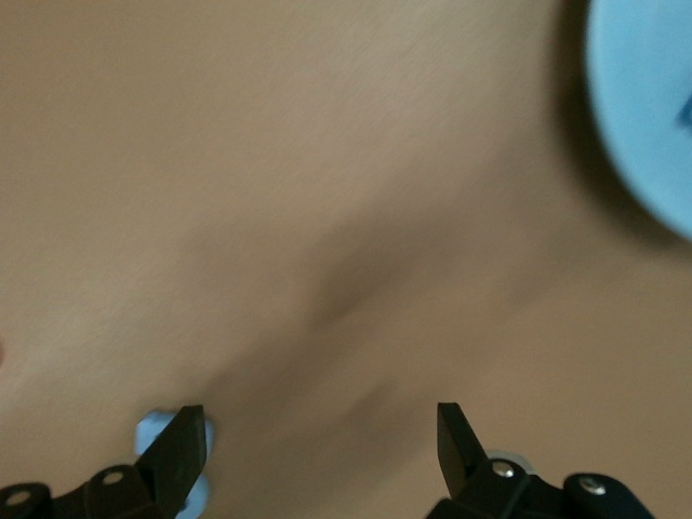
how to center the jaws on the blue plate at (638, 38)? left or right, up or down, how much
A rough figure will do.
Right: 14cm, then up: 16cm
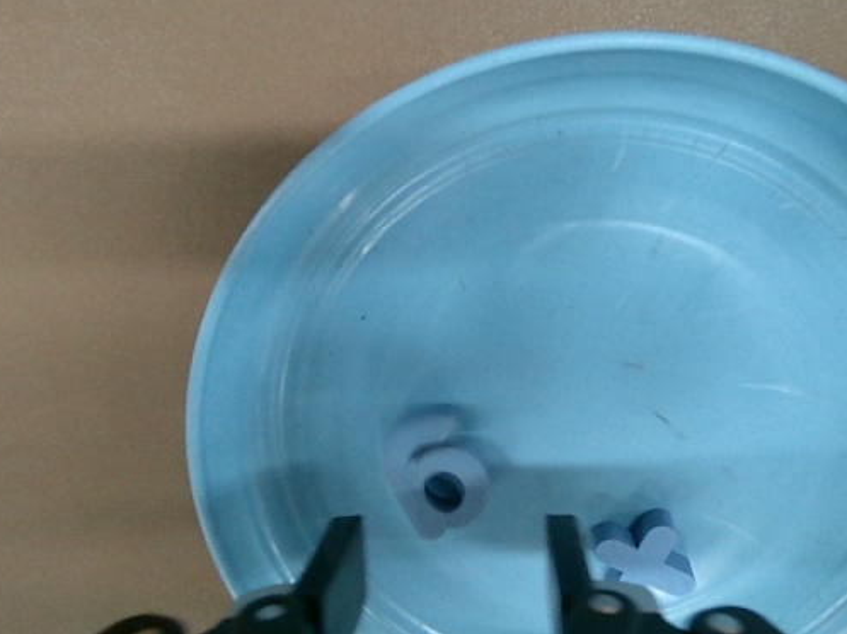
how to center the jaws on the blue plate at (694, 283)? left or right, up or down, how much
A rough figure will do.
Right: 6cm, then up: 7cm
